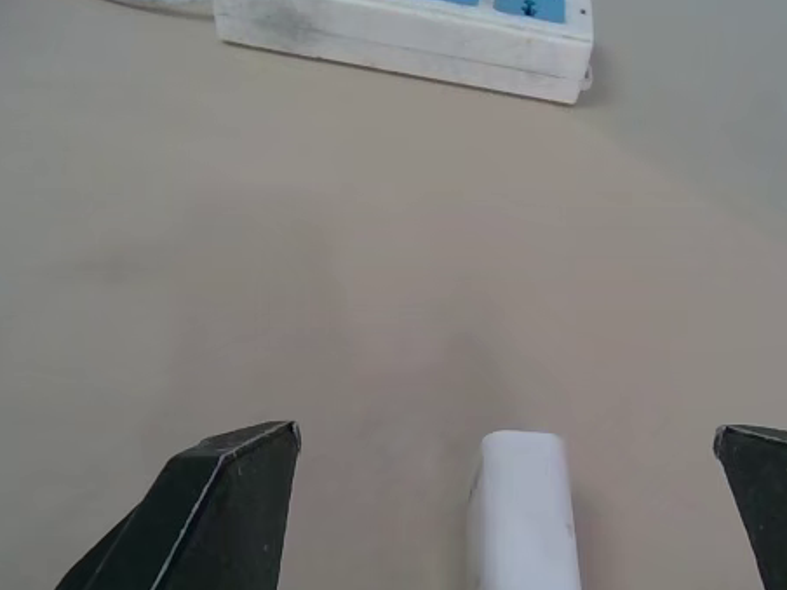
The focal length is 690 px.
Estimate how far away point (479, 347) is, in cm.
23.9
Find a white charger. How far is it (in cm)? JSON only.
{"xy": [524, 542], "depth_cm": 16.8}
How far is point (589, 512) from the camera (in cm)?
20.4
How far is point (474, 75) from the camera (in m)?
0.321
